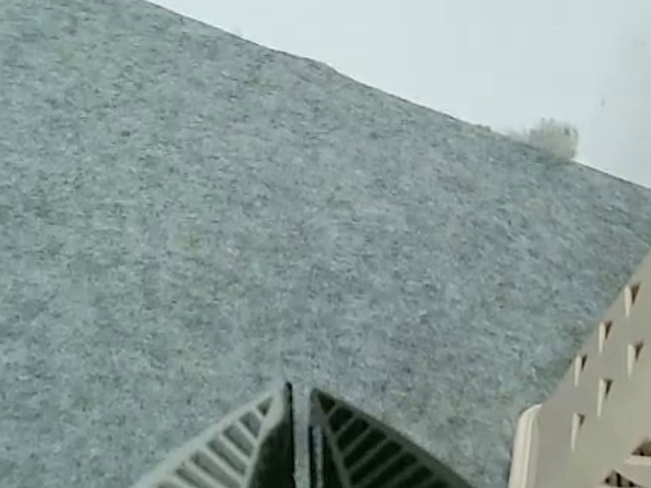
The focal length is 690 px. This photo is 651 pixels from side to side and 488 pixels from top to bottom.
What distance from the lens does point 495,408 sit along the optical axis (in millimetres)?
262

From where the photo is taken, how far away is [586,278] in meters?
0.334

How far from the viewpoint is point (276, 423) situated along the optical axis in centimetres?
11.6

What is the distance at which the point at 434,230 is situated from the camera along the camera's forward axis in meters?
0.337

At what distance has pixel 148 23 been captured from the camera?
41.8cm

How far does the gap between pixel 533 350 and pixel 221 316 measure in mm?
133

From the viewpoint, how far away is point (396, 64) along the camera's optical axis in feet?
1.357

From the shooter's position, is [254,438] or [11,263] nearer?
[254,438]

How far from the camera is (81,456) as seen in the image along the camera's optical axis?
21.3cm

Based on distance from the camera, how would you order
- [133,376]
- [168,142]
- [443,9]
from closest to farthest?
[133,376] → [168,142] → [443,9]

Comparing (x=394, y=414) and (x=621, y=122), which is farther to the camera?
(x=621, y=122)

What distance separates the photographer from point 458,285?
0.310m

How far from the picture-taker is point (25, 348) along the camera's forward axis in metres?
0.238

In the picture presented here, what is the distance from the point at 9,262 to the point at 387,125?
21.6cm

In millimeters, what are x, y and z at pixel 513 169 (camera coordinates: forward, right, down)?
(395, 109, -43)

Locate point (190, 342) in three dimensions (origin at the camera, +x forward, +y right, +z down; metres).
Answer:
(0.255, -0.050, 0.037)

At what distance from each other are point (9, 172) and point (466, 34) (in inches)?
9.68

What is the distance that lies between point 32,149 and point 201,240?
0.088 metres

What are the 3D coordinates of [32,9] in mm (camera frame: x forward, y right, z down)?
(400, -160, -128)

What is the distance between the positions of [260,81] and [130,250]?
0.157 meters

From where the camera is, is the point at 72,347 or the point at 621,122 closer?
the point at 72,347

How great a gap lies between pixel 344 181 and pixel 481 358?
119 millimetres

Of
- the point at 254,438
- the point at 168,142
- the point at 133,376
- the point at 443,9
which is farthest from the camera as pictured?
the point at 443,9
